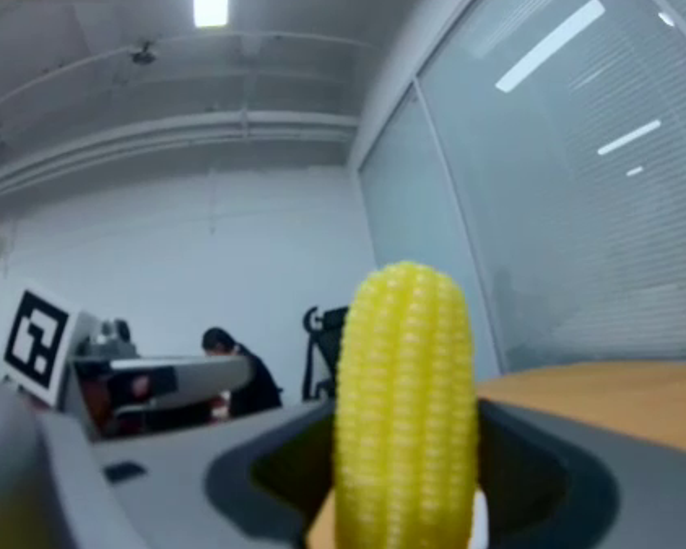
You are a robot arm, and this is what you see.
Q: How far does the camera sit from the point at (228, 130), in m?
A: ~1.89 m.
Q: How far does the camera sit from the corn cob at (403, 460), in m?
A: ~0.08 m.
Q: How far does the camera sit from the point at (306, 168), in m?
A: ~2.46 m.
